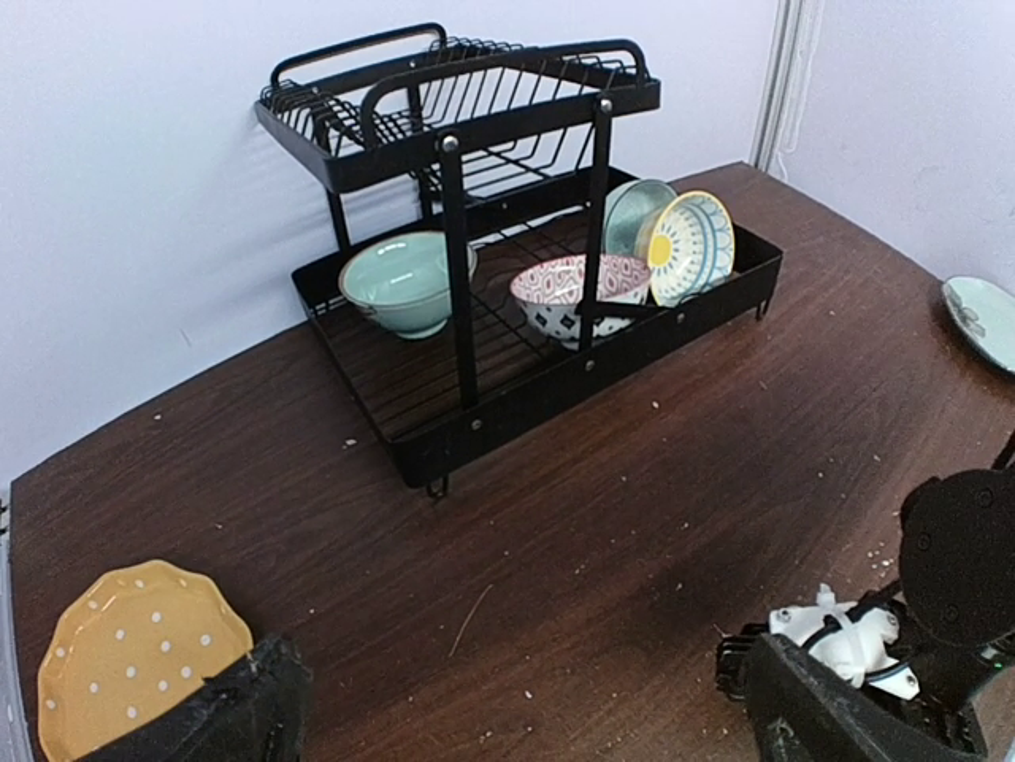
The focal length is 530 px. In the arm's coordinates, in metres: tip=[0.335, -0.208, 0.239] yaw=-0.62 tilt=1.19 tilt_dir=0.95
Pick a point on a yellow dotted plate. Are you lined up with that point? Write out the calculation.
Yellow dotted plate: at (153, 627)
Where the gripper would land if lowered straight down: (536, 760)
Offset right in the image: about -0.270 m
Offset up in the image: about 0.053 m
Image right, in the arm's axes = (cos(yaw), sin(yaw)) = (cos(-0.62), sin(-0.62)) = (0.814, -0.581)
Image up, in the arm's axes = (-sin(yaw), cos(yaw)) = (0.581, 0.814)
Move = offset right * image right + offset up * image up = -0.270 * (0.814, -0.581) + 0.053 * (0.581, 0.814) = (-0.189, 0.200) m
Goal = tip + move = (0.335, -0.208) + (-0.189, 0.200) = (0.146, -0.008) m
Distance to move = sqrt((-0.189)^2 + 0.200^2) = 0.275 m
Lined up (within 0.02 m)? 0.275 >= 0.02, so no
